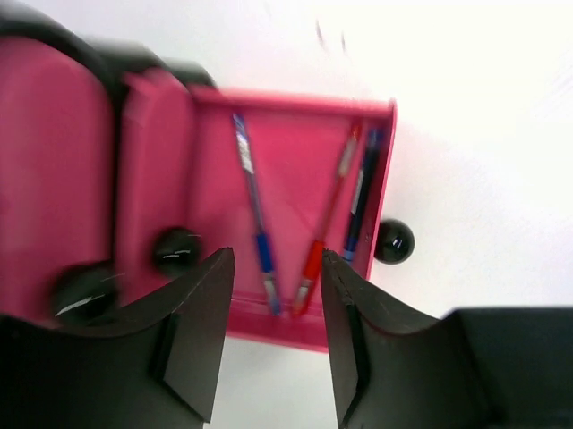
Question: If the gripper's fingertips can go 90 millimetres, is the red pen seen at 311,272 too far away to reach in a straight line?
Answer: Yes

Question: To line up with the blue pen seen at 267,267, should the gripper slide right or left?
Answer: left

